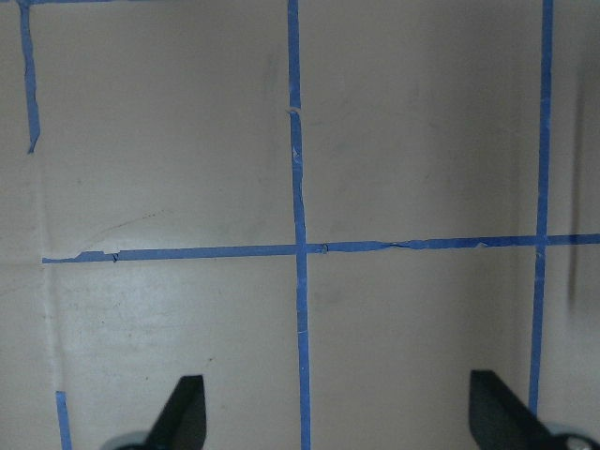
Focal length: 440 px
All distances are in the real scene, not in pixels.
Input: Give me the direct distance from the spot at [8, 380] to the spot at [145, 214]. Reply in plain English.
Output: Estimated: 0.217 m.
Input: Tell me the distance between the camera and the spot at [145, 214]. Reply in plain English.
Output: Roughly 0.413 m from the viewpoint.
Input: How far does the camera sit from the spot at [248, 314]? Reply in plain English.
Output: The depth is 0.427 m.
